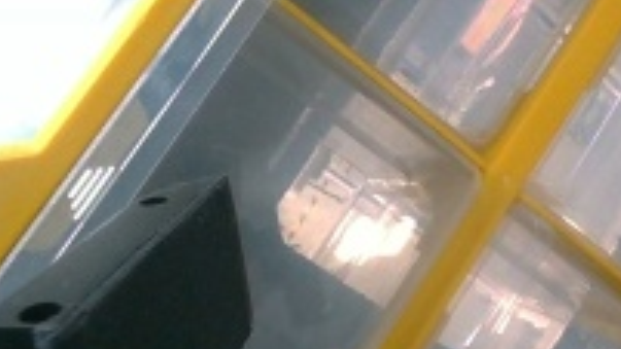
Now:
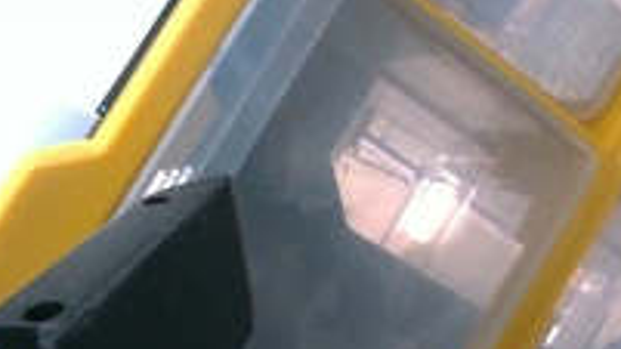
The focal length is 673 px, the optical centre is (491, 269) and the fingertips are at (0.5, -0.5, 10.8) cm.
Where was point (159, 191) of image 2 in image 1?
[85, 184]
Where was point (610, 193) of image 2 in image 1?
[496, 209]
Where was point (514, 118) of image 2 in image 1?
[421, 144]
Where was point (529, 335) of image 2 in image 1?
[421, 331]
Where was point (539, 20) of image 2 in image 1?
[443, 62]
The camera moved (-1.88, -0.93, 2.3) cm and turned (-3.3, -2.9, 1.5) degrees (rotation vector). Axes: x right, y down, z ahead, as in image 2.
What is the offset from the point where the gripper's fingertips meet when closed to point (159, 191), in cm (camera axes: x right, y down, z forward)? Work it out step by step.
In image 1: (85, 184)
Lens distortion: small, but there's too little parallax to triangulate reliably
Depth: about 9.2 cm
Right of the camera = (x - centre x) * depth / focal length = (159 - 491) * 9.2 / 673 = -4.5 cm
Down from the camera = (y - centre y) * depth / focal length = (191 - 269) * 9.2 / 673 = -1.1 cm
From the fingertips = (right, down, depth) - fingertips = (-4.5, -1.1, 9.2) - (0.5, -0.5, 10.8) = (-5.0, -0.6, -1.6) cm
If I closed now, would that point be between the fingertips? no
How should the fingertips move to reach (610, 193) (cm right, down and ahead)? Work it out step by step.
In image 1: (496, 209)
Lens distortion: small
Without the rotation = (496, 209) rotated by (3.3, 2.9, -1.5) degrees = (528, 169)
Parallax in x = 528 - 610 = -82 px
Pixels from centre = 528 - 491 = 37 px
Depth = (focal length * move right - pixels from centre * move ahead) / parallax = (673 * (-1.88) - 37 * 2.3) / (-82) = (-1265.24 - 85.1) / (-82) = -1350.34 / (-82) = 16.5 cm
Right of the camera = (x - centre x) * depth / focal length = (610 - 491) * 16.5 / 673 = 2.9 cm
Down from the camera = (y - centre y) * depth / focal length = (193 - 269) * 16.5 / 673 = -1.9 cm
From the fingertips = (right, down, depth) - fingertips = (2.9, -1.9, 16.5) - (0.5, -0.5, 10.8) = (2.4, -1.4, 5.7) cm
If I closed now, would that point be between the fingertips? no
